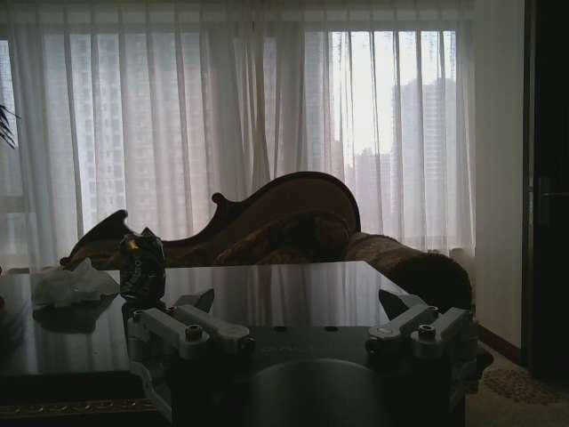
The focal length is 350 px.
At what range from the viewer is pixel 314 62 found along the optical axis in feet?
8.345

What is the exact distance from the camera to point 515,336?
1.840 metres

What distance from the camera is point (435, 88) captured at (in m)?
2.579

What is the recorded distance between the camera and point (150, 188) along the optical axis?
251.9cm

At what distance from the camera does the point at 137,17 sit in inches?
96.02

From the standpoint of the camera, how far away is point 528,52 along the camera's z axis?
163.1cm

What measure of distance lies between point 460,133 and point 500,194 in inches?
35.18

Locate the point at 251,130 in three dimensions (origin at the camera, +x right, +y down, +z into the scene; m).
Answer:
(-0.216, -0.628, 2.543)

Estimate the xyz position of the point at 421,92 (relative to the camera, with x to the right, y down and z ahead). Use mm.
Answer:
(1052, -919, 2573)

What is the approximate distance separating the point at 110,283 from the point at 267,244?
1.171 meters

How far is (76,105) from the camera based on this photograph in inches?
96.65

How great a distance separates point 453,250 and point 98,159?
274.4 cm

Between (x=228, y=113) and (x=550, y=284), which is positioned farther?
(x=228, y=113)

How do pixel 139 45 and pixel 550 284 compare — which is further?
pixel 139 45

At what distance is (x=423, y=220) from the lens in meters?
2.601

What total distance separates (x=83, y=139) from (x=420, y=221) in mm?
2544

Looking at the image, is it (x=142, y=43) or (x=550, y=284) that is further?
(x=142, y=43)

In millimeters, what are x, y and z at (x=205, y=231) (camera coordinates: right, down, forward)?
(-423, 89, 1967)

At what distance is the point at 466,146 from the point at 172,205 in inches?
88.90

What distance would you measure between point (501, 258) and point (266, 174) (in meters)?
1.561

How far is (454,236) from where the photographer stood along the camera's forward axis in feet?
8.775
